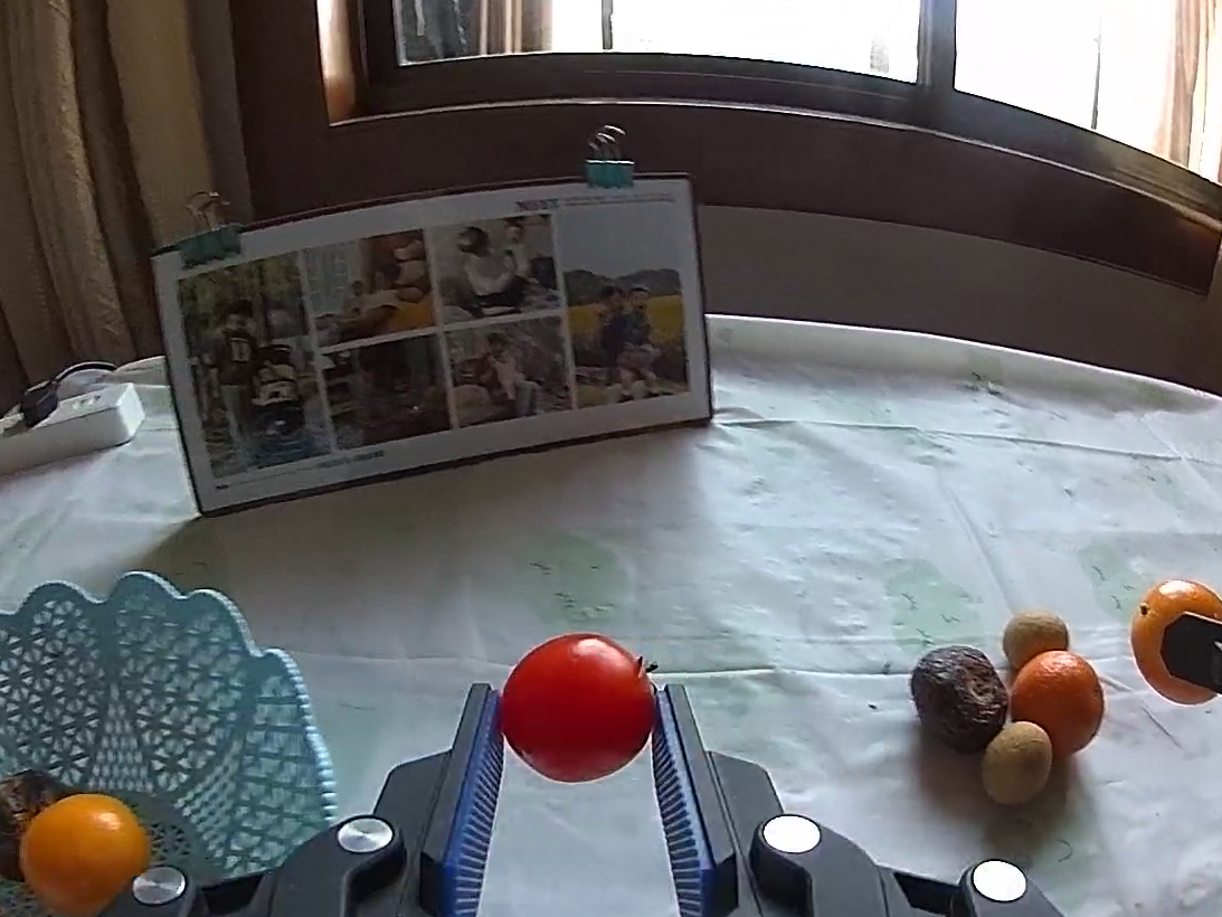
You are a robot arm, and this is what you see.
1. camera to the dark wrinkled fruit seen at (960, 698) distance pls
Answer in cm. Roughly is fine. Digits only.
20
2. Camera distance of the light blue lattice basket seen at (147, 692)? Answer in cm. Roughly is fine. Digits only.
21
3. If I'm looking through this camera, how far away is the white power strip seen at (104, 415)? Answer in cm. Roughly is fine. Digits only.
40
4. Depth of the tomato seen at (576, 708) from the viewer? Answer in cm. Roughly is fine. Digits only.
11
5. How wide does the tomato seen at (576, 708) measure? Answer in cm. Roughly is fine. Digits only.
3
